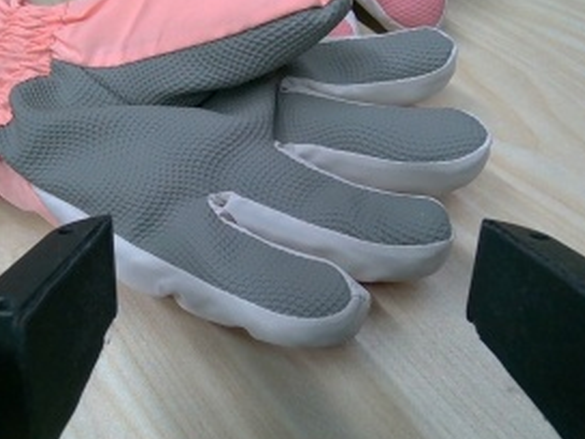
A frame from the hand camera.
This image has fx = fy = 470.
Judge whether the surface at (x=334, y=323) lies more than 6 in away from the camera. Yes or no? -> no
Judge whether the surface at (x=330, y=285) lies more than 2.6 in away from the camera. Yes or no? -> yes
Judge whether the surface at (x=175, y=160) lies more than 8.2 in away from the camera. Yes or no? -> no
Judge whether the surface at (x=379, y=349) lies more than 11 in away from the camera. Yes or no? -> no
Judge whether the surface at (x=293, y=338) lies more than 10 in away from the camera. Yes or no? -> no
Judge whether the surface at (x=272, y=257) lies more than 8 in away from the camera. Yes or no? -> no
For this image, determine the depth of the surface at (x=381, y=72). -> Around 6.2 in.
